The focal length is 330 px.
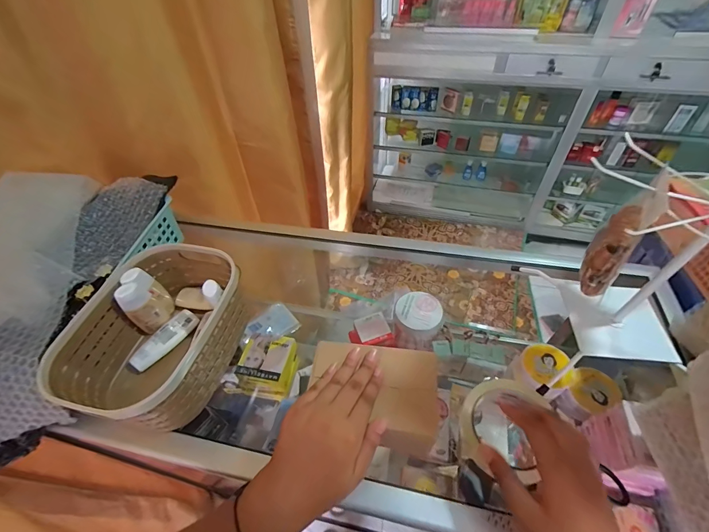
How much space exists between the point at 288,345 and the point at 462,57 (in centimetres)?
159.1

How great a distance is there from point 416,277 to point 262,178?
1.12m

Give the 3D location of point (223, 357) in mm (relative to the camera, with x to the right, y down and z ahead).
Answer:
(-165, 115, 411)

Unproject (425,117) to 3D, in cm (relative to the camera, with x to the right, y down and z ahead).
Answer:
(36.4, -76.1, 167.4)

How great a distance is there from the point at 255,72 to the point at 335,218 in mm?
811

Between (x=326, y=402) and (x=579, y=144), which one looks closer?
(x=326, y=402)

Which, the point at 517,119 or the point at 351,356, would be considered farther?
the point at 517,119

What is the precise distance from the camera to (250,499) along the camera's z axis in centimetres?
27.9

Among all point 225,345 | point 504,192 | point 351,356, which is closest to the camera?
point 351,356

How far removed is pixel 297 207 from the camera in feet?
3.25

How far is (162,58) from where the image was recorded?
0.56 metres

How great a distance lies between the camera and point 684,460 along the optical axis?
0.986ft

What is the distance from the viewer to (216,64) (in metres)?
0.65

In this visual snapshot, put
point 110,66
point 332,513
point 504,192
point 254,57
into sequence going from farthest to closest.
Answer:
point 504,192
point 332,513
point 254,57
point 110,66

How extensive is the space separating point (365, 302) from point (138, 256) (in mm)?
1288

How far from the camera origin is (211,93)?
0.67 metres

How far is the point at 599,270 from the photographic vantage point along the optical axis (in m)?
0.34

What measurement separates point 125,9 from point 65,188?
0.29 m

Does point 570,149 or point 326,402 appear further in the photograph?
point 570,149

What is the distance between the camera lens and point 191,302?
1.586 feet

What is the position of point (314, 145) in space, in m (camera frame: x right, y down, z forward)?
(-0.122, -0.362, 0.983)

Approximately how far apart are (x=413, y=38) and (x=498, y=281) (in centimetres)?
127.7

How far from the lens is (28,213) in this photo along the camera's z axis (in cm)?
48.1
